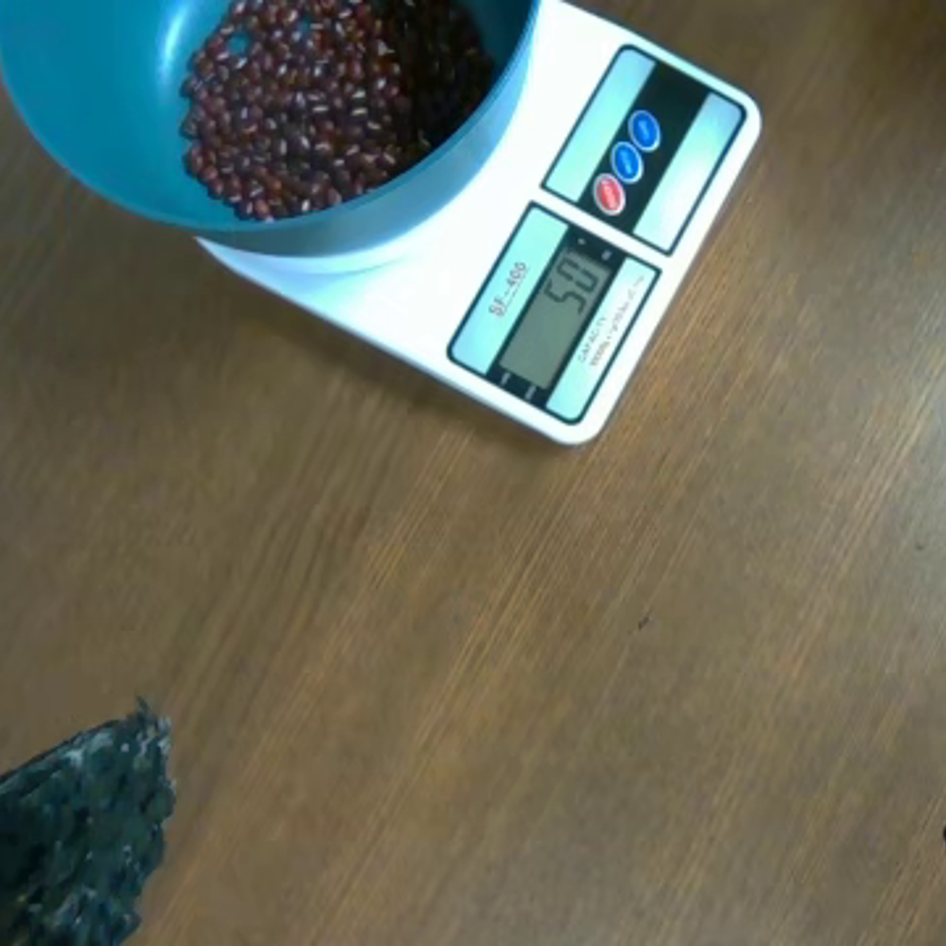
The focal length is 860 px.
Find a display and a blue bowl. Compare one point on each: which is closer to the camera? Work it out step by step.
Display: at (571, 287), depth ≈ 31.7 cm
Blue bowl: at (93, 53), depth ≈ 28.1 cm
Compare the depths: 28.1 < 31.7
Closer: blue bowl
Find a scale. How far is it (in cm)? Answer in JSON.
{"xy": [513, 298], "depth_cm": 31.5}
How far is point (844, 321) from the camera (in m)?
0.329
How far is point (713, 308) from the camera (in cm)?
33.2
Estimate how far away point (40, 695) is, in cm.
32.1
